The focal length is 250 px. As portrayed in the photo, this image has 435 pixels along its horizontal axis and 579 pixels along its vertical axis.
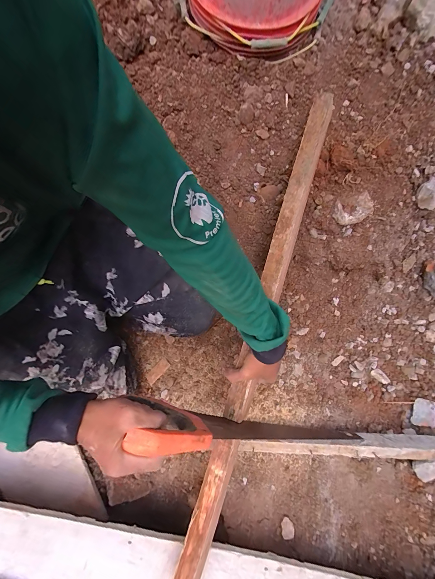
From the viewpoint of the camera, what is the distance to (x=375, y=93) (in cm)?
54.1

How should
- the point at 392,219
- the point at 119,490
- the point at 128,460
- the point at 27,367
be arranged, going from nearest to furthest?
the point at 128,460 → the point at 27,367 → the point at 392,219 → the point at 119,490

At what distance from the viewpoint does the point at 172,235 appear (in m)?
0.266

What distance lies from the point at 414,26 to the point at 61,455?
4.188 feet

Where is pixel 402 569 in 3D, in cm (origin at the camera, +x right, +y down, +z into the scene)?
(41.6, 62.3, 53.1)

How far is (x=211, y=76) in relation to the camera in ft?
1.885

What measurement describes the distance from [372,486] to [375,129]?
83.6 cm

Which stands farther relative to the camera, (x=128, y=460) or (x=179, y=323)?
(x=179, y=323)

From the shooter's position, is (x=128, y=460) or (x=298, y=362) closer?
(x=128, y=460)

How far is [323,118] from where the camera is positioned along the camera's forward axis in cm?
47.9

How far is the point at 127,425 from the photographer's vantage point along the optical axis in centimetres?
31.8

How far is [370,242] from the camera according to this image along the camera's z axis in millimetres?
558

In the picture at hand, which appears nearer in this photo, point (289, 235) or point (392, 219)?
point (289, 235)

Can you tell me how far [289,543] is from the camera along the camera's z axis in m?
0.548

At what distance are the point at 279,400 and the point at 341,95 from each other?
735mm

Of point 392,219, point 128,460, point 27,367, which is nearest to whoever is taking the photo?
point 128,460

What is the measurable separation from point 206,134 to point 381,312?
62.6 cm

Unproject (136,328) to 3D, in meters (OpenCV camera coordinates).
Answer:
(-0.201, 0.100, 0.668)

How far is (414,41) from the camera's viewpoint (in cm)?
50.7

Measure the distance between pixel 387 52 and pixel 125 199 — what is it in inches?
28.06

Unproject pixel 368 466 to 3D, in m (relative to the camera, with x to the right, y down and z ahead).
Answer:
(0.375, 0.434, 0.588)

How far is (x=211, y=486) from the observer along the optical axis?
460 millimetres

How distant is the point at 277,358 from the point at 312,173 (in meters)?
0.370
